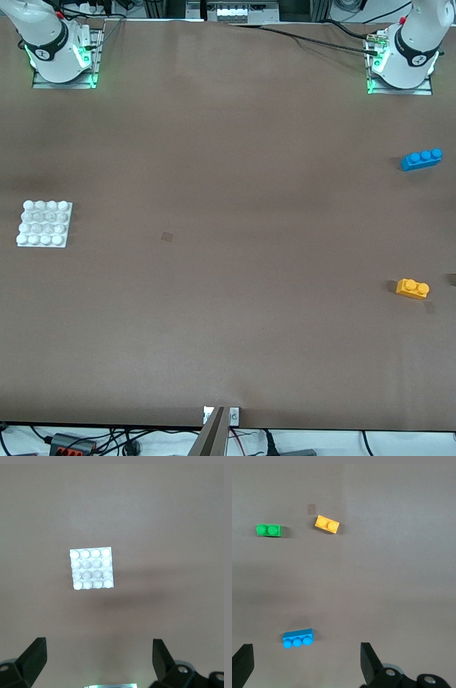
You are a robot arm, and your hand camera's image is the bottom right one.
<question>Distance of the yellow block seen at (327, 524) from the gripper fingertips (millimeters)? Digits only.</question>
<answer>401</answer>
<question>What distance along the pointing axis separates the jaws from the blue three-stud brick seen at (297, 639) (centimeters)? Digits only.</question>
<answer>38.7</answer>
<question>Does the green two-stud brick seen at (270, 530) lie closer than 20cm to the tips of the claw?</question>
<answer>nope</answer>
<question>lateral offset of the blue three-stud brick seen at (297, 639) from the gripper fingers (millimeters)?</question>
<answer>left 58</answer>
